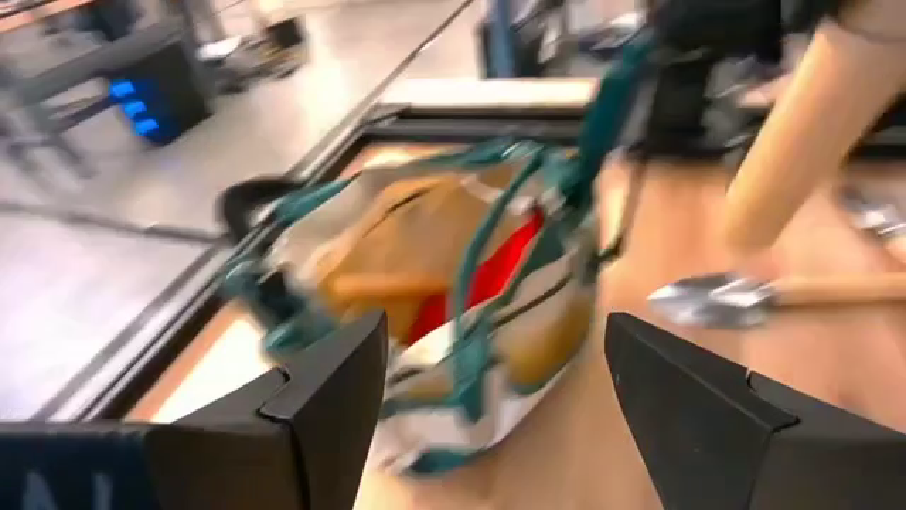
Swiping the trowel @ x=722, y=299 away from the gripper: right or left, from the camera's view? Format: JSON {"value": "right"}
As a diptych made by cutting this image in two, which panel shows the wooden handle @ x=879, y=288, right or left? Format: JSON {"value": "right"}
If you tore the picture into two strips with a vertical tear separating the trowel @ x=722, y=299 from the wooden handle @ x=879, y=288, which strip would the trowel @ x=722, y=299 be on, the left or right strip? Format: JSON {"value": "left"}
